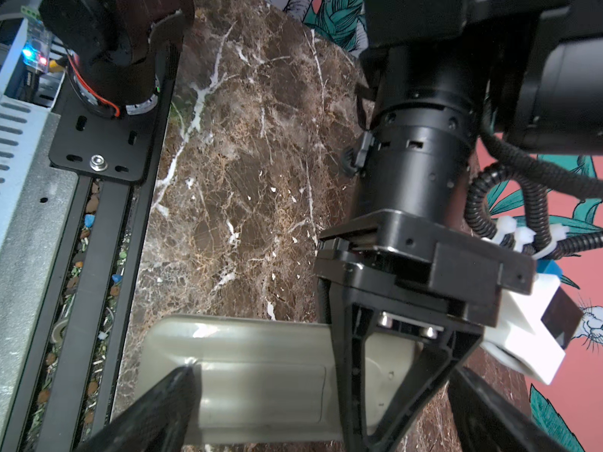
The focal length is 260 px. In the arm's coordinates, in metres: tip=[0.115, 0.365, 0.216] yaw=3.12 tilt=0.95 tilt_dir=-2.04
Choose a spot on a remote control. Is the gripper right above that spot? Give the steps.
Remote control: at (257, 354)
Going straight down, the gripper lands at: (292, 375)
Gap right in the picture ≈ -0.015 m
Gap up in the picture ≈ 0.008 m
Picture right, in the arm's axes = (cos(yaw), sin(yaw)) = (cos(3.12), sin(3.12)) = (-1.000, 0.022)
Picture up, in the arm's axes = (-sin(yaw), cos(yaw)) = (-0.022, -1.000)
Move = gap right * picture right + gap up * picture up = -0.015 * (-1.000, 0.022) + 0.008 * (-0.022, -1.000) = (0.015, -0.008) m
Goal = tip + move = (0.115, 0.365) + (0.015, -0.008) = (0.130, 0.357) m
Length of the move = sqrt(0.015^2 + (-0.008)^2) = 0.017 m
Lined up (within 0.02 m)? 0.017 < 0.02, so yes
